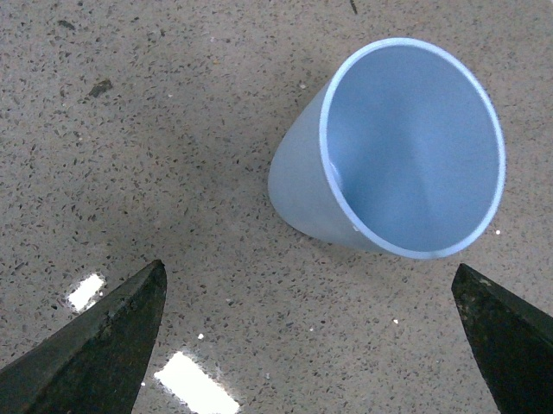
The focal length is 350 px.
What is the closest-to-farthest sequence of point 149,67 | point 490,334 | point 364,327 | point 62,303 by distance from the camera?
point 490,334
point 62,303
point 149,67
point 364,327

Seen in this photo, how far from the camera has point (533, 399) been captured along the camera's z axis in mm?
74

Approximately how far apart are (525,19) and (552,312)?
253 millimetres

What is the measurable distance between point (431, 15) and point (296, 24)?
4.65 inches

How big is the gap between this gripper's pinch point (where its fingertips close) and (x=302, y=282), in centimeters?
11.3

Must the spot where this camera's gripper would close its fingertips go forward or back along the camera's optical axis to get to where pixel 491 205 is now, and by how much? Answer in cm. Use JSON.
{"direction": "forward", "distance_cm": 2.5}

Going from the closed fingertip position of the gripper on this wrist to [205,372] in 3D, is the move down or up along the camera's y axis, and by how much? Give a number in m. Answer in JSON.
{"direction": "down", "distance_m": 0.067}

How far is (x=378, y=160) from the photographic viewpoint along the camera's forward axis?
193 mm

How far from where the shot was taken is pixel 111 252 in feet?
0.590

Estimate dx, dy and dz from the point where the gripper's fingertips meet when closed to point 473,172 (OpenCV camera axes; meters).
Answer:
(0.071, -0.038, 0.038)

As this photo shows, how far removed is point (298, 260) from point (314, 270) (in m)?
0.013

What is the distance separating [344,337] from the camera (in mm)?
218

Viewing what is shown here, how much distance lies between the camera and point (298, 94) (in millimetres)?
222

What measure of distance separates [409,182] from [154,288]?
0.135 m

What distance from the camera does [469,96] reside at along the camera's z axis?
13.4 centimetres

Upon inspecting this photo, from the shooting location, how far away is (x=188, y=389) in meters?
0.187

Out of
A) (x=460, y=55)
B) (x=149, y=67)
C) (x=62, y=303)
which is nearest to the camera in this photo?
(x=62, y=303)

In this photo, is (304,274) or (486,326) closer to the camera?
(486,326)

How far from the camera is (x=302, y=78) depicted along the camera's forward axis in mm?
224

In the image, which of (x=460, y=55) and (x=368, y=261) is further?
(x=460, y=55)

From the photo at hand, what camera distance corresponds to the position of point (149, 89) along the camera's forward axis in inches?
7.59

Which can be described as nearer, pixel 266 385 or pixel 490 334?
pixel 490 334

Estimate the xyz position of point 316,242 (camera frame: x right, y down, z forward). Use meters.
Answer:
(0.026, 0.019, 0.218)

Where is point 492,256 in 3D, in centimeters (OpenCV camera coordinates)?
(16.7, 3.4, 26.4)

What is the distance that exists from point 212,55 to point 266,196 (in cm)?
9.1

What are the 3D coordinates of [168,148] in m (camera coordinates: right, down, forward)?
(-0.061, -0.036, 0.193)

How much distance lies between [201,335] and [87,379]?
13.0cm
